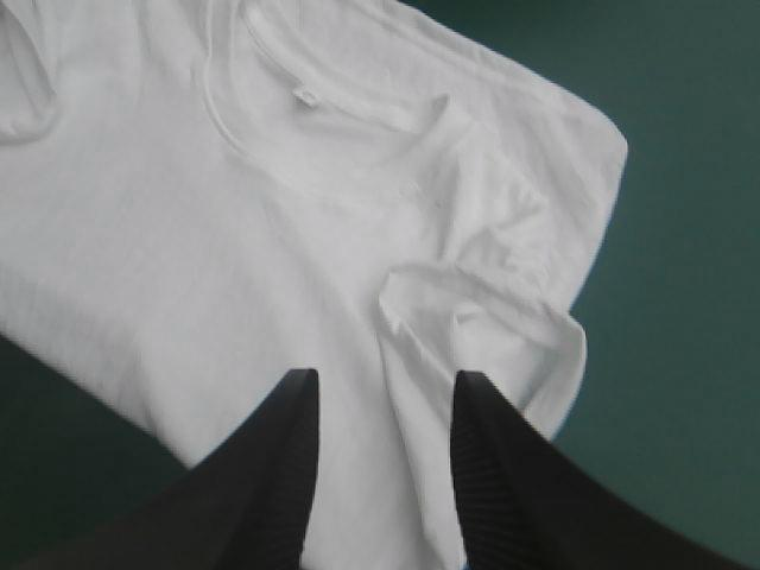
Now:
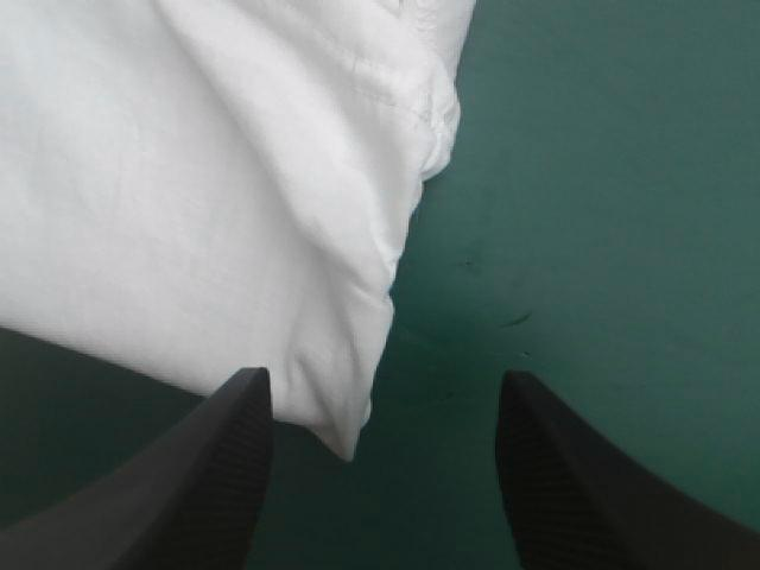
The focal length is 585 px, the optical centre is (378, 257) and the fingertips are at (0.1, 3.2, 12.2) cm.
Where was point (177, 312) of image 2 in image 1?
[331, 530]
